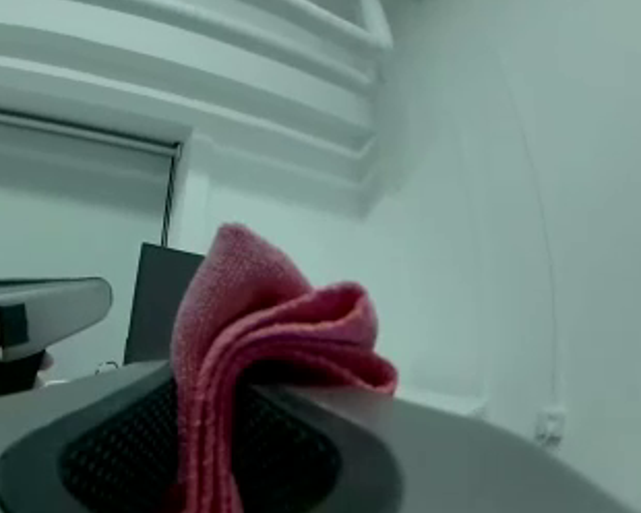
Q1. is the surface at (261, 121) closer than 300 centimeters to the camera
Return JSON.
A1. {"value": true}

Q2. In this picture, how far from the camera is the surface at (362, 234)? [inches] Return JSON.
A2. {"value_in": 67}

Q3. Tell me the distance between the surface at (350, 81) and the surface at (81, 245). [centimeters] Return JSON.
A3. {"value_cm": 132}

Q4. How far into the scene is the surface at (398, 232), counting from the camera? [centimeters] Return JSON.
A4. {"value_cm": 162}

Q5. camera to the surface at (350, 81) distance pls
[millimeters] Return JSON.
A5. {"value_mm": 1250}

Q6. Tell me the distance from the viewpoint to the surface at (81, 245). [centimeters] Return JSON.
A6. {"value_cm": 98}

